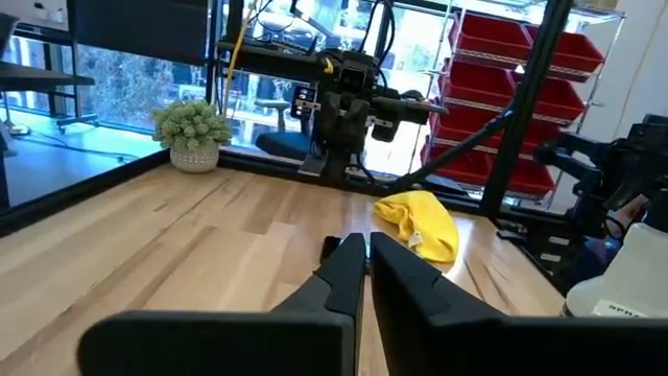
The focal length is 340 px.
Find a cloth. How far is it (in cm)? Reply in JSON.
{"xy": [420, 221], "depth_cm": 56.8}
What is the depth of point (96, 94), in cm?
284.8
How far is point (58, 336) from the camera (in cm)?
28.1
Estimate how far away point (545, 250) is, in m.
0.818
